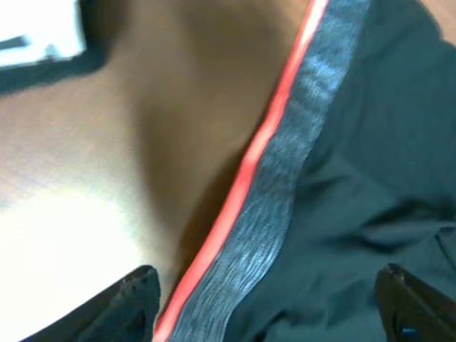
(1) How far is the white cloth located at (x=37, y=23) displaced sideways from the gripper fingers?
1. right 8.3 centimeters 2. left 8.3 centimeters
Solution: 2
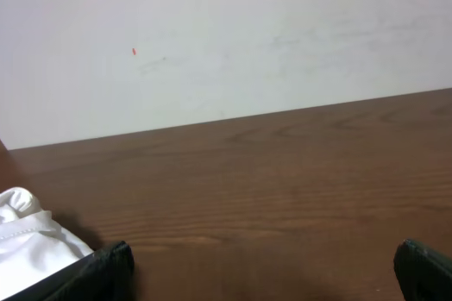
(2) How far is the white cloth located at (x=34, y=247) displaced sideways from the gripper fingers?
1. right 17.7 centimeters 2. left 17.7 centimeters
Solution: 2
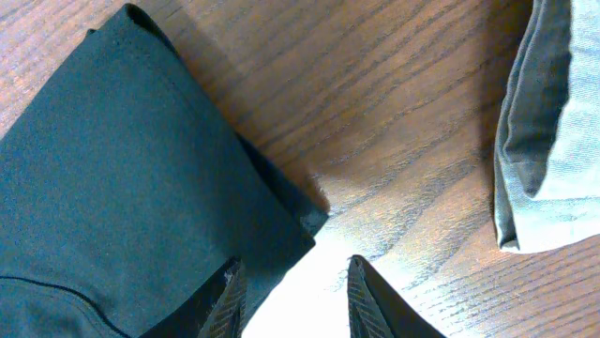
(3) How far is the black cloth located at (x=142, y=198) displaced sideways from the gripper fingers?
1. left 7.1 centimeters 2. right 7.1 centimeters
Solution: 1
